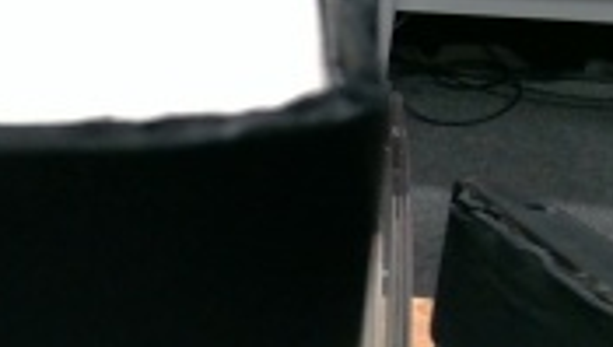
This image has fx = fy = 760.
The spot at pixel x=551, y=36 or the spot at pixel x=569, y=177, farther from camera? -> the spot at pixel x=551, y=36
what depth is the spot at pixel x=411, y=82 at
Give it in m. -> around 2.03 metres
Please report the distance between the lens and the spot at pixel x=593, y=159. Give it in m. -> around 1.78 metres
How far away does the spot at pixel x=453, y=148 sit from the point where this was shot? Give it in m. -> around 1.78 metres
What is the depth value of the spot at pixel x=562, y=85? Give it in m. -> around 2.05 metres
